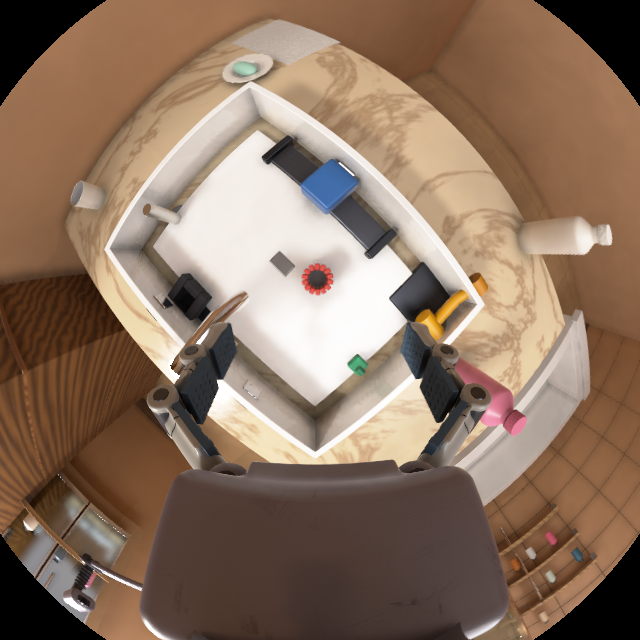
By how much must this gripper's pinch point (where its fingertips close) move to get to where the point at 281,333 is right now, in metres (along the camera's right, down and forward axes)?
(-0.061, 0.011, 0.228)

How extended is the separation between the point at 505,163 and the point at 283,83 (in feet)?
6.16

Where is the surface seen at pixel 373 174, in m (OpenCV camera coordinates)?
(0.068, -0.184, 0.248)

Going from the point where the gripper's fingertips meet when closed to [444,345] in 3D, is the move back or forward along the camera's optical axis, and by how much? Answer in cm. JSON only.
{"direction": "back", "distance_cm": 3.0}

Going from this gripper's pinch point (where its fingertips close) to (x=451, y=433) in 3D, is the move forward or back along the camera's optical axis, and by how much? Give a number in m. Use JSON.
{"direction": "back", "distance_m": 0.075}

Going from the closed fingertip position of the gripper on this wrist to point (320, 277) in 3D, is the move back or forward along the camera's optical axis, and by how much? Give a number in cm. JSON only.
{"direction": "forward", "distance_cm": 21.2}

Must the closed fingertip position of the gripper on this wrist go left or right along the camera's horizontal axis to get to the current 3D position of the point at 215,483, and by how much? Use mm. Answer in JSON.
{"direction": "left", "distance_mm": 23}

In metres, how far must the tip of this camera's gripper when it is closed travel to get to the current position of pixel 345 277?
0.23

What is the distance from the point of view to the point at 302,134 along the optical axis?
10.76 inches

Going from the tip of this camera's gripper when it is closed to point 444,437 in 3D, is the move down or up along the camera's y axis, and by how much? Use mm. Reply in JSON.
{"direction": "down", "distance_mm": 29}

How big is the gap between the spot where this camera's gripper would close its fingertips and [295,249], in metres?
0.24

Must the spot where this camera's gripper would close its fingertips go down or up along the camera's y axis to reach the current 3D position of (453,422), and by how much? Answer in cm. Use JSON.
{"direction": "down", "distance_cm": 2.6}

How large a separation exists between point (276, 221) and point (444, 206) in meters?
0.29

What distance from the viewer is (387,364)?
376 mm

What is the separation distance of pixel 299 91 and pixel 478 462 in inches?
100.30

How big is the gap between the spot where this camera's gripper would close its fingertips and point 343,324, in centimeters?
23.0

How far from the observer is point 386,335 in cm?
37.2

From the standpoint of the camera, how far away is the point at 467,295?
29.3cm

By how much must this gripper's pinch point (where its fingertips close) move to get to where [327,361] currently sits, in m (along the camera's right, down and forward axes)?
(0.013, 0.058, 0.240)

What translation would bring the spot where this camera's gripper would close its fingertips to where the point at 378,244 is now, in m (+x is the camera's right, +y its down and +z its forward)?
(0.088, -0.124, 0.187)
